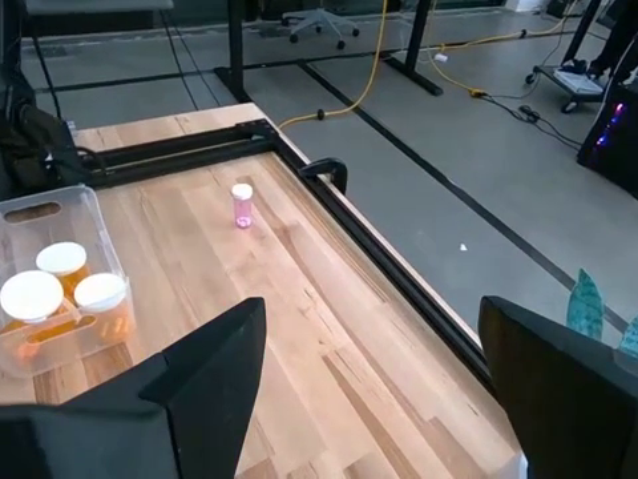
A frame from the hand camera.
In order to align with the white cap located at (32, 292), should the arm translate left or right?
Left.
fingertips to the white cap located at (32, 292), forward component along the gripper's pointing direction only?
~24.3 cm.
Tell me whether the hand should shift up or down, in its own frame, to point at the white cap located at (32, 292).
Down.
